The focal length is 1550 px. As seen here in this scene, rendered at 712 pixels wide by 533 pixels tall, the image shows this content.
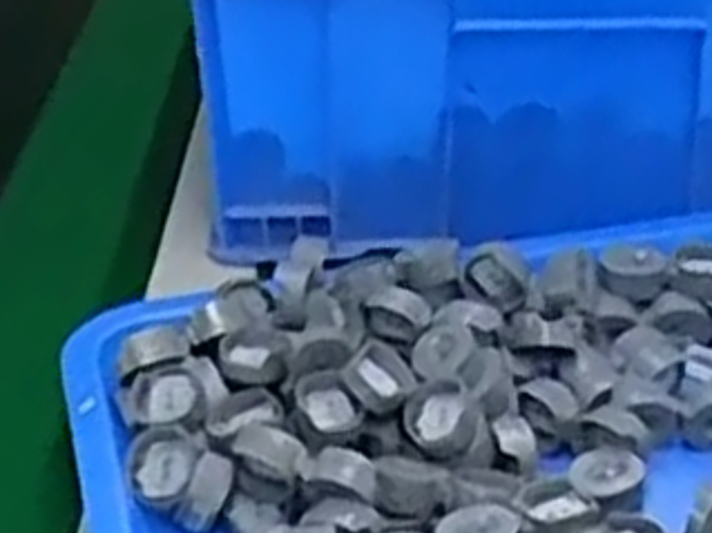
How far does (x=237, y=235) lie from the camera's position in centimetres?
73.1

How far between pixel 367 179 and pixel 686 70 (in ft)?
0.514

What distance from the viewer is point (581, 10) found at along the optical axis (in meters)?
0.651

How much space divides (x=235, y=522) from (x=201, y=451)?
0.029 m

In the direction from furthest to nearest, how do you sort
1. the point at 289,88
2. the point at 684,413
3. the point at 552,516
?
the point at 289,88 > the point at 684,413 > the point at 552,516

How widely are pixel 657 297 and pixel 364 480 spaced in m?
0.174

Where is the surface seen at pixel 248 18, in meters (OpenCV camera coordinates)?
(-0.046, -0.108, 0.674)

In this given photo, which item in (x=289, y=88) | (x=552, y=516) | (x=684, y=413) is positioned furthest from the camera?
(x=289, y=88)

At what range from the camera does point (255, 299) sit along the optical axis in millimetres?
641

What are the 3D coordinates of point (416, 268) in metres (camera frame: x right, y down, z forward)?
(0.025, 0.001, 0.643)

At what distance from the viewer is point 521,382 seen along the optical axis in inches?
23.90

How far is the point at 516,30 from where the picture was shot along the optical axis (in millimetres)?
662

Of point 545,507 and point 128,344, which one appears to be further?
point 128,344

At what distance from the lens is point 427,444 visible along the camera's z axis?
1.886ft

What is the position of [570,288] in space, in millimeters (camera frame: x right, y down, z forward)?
(89, 9, 639)

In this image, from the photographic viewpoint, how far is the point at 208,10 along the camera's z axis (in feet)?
2.203

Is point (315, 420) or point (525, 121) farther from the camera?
point (525, 121)

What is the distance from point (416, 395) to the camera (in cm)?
58.3

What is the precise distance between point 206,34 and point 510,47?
0.435ft

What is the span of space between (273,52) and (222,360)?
15.5 cm

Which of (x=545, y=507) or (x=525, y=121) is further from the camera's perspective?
(x=525, y=121)

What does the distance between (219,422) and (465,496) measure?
0.329ft

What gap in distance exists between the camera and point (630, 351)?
0.622 m
